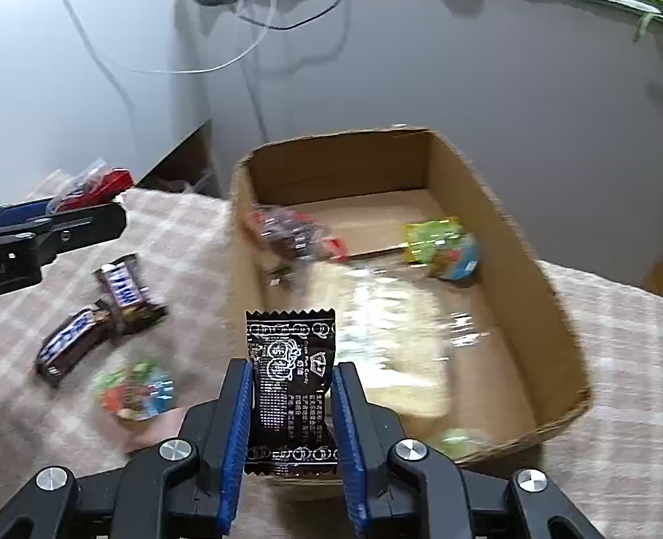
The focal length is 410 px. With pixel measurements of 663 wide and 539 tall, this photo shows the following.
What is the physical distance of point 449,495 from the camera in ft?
0.207

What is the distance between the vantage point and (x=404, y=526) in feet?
0.208

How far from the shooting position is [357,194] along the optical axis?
1.170 ft

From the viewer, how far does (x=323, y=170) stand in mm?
337

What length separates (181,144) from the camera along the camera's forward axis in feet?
2.595

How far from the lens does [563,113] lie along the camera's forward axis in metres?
0.523

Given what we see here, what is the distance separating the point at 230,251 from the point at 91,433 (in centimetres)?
15.2

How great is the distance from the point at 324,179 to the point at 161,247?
0.152 metres

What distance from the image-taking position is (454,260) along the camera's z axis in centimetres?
27.6

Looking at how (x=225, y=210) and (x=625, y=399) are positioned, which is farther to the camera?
(x=225, y=210)

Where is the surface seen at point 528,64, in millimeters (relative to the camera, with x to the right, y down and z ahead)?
(298, -297, 496)

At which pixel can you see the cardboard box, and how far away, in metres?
[503,223], 0.244 metres

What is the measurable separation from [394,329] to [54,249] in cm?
16.3

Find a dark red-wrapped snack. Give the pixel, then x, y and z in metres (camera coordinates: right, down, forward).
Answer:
[291, 236], at (-0.026, -0.022, 0.265)

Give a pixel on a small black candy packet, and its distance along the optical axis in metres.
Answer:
[291, 381], 0.115 metres

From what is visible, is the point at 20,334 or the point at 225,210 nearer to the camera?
the point at 20,334

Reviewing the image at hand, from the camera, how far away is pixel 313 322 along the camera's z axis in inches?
4.82

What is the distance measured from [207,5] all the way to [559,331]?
70.7 centimetres

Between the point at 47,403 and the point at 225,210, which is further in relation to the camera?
the point at 225,210

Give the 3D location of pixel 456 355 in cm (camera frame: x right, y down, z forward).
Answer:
(7.9, 5.3, 24.3)
